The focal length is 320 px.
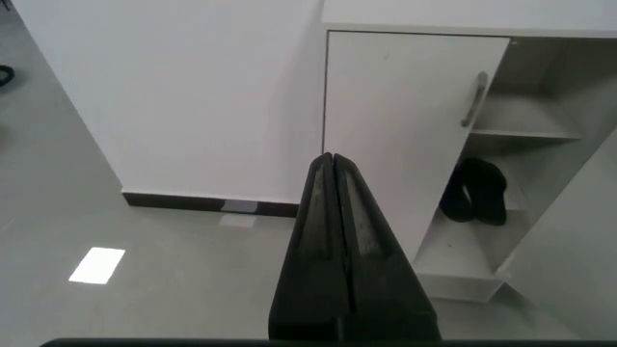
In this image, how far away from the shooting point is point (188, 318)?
0.878m

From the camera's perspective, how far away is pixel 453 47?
17.52 inches

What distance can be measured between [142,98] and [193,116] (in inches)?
5.26

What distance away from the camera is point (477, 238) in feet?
2.846

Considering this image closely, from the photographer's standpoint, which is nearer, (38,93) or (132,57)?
(132,57)

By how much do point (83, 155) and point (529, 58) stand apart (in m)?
1.506

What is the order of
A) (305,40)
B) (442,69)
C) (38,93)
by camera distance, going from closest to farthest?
(442,69), (305,40), (38,93)

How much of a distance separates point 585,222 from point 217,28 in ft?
2.731

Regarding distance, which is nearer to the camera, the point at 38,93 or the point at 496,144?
the point at 496,144

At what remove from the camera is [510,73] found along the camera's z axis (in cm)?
69.7

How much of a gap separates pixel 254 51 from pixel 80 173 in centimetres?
95.3

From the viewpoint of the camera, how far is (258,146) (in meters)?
0.882

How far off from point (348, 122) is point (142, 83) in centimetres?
55.1

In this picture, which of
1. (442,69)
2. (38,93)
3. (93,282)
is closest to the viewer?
(442,69)

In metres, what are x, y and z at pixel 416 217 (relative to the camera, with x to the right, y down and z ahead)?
(0.236, 0.086, 0.681)

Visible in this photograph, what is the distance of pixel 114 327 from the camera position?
2.868 feet

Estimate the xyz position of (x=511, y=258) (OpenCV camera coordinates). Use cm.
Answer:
(48.0, 19.1, 73.7)

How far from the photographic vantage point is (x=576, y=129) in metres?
0.569

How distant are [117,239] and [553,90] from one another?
126.6cm

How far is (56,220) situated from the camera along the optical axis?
3.564ft

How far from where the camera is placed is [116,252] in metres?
1.004

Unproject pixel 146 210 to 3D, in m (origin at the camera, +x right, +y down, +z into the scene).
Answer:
(-0.565, 0.115, 1.100)

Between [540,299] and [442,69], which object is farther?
[540,299]
